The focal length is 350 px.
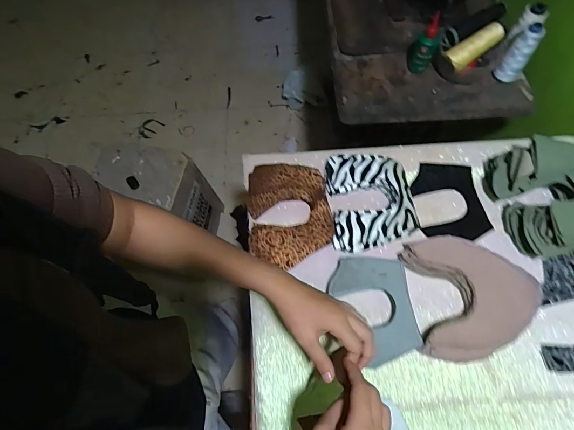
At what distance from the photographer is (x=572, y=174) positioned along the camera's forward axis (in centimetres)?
54.3

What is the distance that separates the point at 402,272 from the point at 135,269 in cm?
37.5

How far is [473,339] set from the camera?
485mm

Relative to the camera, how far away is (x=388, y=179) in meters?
0.587

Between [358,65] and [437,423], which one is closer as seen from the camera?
[437,423]

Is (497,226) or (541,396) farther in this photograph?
(497,226)

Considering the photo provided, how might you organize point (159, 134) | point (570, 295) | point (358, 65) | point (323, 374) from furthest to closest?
point (159, 134) → point (358, 65) → point (570, 295) → point (323, 374)

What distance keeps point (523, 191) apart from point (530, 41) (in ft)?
0.922

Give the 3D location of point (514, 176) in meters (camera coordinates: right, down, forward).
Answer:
(0.360, -0.061, 0.559)

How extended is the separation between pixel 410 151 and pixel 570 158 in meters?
0.235

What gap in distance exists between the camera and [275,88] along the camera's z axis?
1680mm

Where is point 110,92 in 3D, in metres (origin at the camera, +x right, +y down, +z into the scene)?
(-0.838, -0.584, 1.679)

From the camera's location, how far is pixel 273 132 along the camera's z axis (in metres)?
1.590

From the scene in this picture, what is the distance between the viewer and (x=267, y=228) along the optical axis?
58.1 cm

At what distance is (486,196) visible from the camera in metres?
0.603

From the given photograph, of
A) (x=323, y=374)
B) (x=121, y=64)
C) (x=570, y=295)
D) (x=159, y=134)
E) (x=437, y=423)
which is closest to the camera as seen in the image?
(x=323, y=374)

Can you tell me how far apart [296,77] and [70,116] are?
104.4cm

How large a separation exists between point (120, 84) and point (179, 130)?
0.416 metres

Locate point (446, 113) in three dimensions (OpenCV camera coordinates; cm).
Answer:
(31.7, -20.2, 70.2)

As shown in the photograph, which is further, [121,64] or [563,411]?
[121,64]

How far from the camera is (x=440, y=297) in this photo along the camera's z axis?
54.1 centimetres

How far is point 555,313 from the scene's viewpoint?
51.7 cm

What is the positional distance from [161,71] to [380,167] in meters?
1.494
